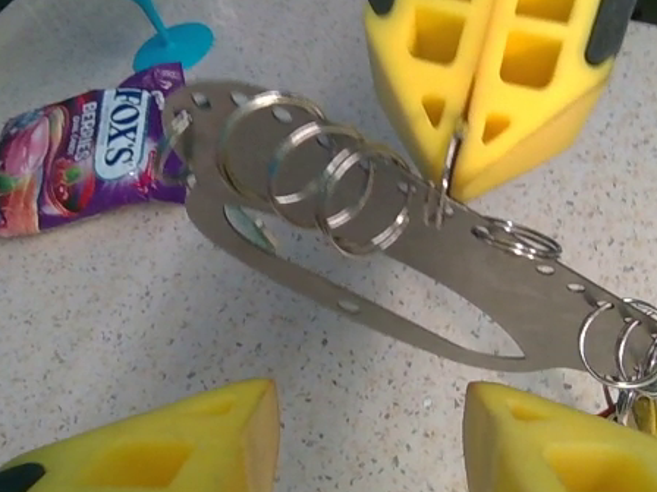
The photo places the spot at (135, 202) at a depth of forty centimetres.
Comparing the spot at (96, 328) and the spot at (536, 486), the smaller distance from the camera belongs to the spot at (536, 486).
Looking at the spot at (651, 382) and the spot at (543, 114), the camera sits closer to the spot at (543, 114).
The straight-line distance between the spot at (135, 202) and the spot at (651, 382) is thirty-four centimetres.
Looking through the camera, the spot at (296, 236) is about thirty-five centimetres away.
Measured from the camera, the spot at (236, 283) is thirty-four centimetres away.
Straight-line distance, the spot at (296, 236) to the spot at (543, 114): twenty-five centimetres.
